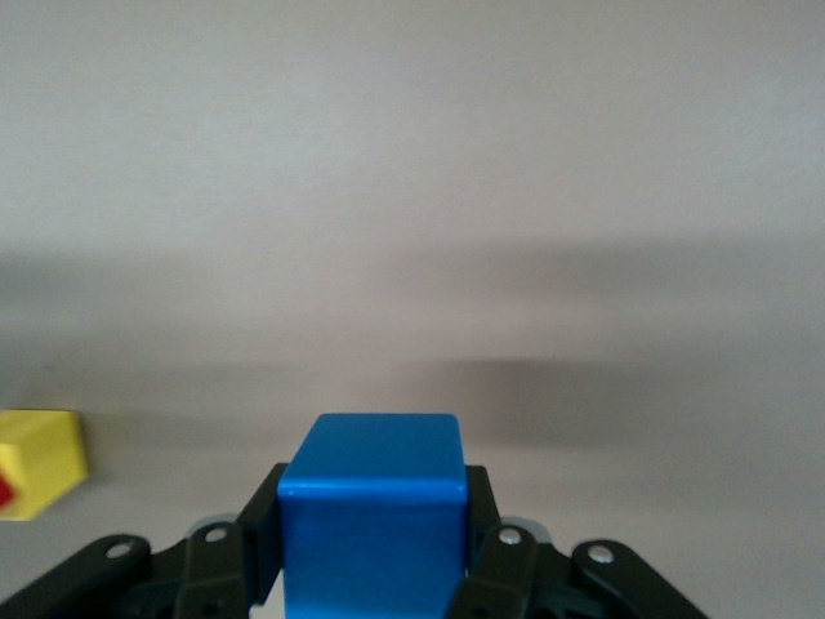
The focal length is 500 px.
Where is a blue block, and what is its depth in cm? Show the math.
Pixel: (374, 484)
Opposite edges: (281, 516), (464, 516)
Span in pixels = 464 − 281 = 183 px
Physical span ≈ 4.7 cm
Distance = focal length × physical span ÷ span in pixels = 500 × 4.7 ÷ 183 = 12.8 cm
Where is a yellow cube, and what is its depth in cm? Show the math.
Pixel: (41, 441)
Opposite edges: (43, 410), (43, 508)
Span in pixels = 508 − 410 = 98 px
Physical span ≈ 5.9 cm
Distance = focal length × physical span ÷ span in pixels = 500 × 5.9 ÷ 98 = 30.1 cm
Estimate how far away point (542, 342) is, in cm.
29.1
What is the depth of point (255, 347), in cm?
30.4
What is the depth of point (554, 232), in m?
0.277
